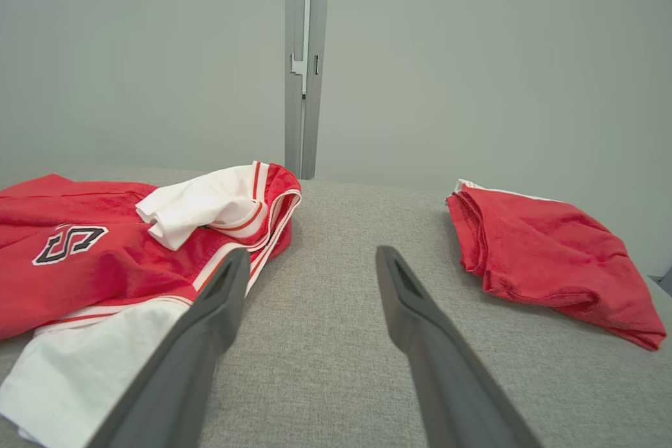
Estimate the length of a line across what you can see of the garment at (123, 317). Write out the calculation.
True size ~ 27.0 cm
Opposite edges: (18, 426), (273, 165)
Size in pixels = sqrt((273 - 18)**2 + (426 - 165)**2) = 365 px
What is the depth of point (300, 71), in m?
0.65
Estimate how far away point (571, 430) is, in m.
0.18
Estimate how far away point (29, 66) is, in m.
0.70
